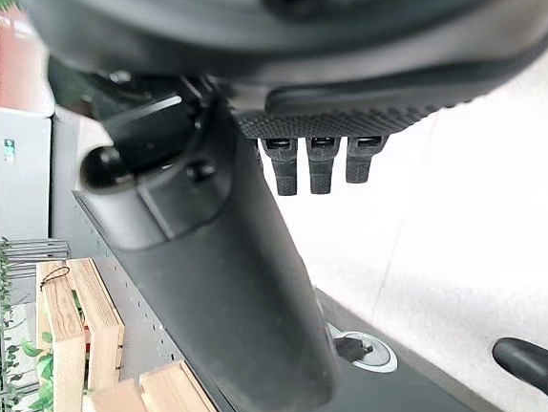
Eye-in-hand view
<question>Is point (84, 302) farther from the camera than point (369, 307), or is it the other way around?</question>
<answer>point (84, 302)</answer>
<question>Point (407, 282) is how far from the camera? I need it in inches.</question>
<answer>23.2 inches</answer>
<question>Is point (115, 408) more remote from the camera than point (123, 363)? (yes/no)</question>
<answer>no</answer>
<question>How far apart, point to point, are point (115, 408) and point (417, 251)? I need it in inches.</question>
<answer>22.7 inches</answer>
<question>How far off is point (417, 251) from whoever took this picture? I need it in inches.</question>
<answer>22.7 inches</answer>
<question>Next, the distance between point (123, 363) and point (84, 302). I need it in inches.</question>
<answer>8.0 inches</answer>
